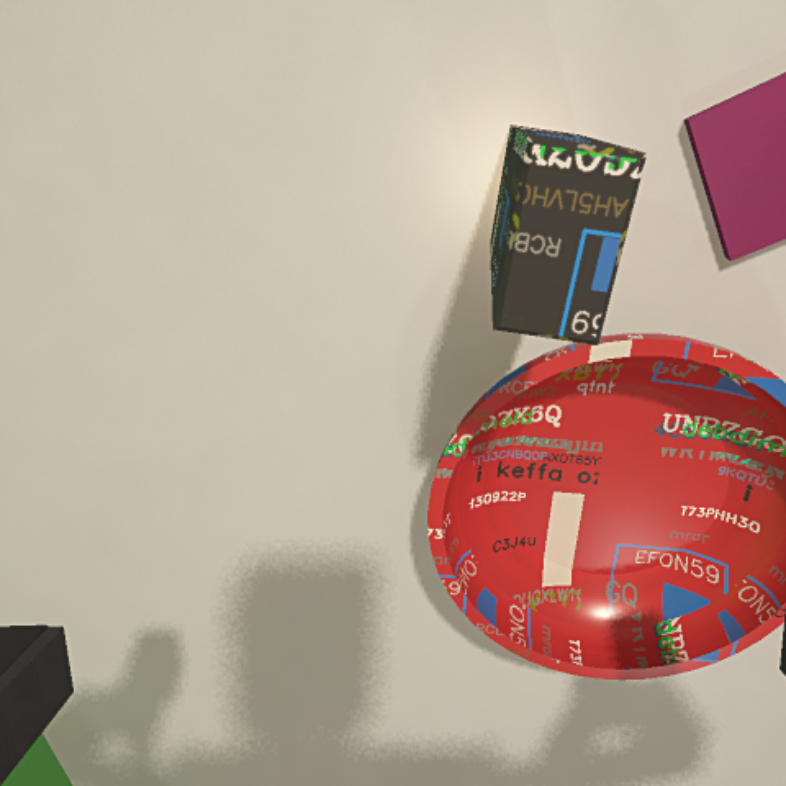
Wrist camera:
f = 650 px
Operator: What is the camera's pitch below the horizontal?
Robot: about 65°
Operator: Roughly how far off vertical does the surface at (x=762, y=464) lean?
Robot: about 53°
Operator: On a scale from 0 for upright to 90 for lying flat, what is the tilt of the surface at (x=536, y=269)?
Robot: about 90°
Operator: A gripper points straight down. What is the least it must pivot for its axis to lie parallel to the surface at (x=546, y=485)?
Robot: about 90°
